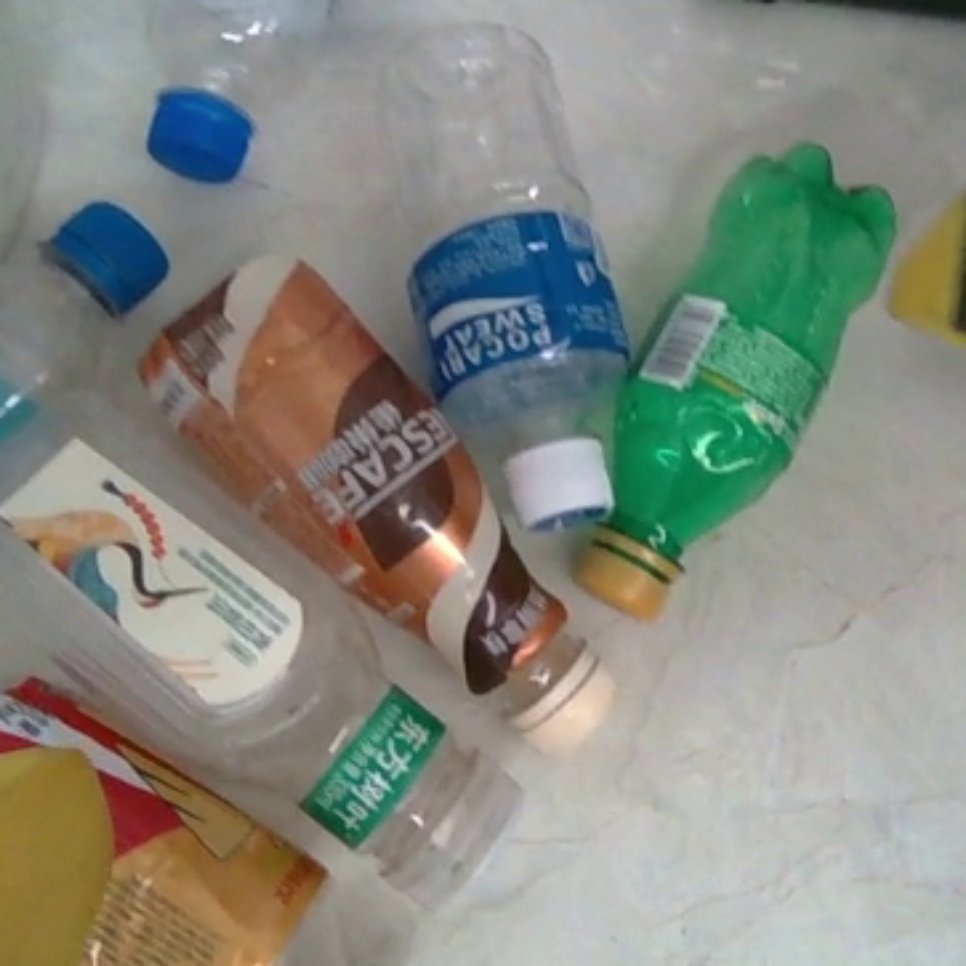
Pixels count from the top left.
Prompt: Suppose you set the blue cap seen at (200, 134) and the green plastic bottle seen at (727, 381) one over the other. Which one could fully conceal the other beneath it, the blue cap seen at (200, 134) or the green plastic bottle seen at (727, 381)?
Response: The green plastic bottle

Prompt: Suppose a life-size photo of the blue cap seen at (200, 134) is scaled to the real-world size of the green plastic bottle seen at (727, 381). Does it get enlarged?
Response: Yes

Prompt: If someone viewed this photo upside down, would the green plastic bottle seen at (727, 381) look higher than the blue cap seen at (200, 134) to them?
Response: Yes

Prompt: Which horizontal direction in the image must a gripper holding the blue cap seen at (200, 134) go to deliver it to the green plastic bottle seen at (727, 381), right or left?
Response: Right

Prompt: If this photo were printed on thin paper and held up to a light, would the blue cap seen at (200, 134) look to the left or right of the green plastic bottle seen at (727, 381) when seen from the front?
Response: Left

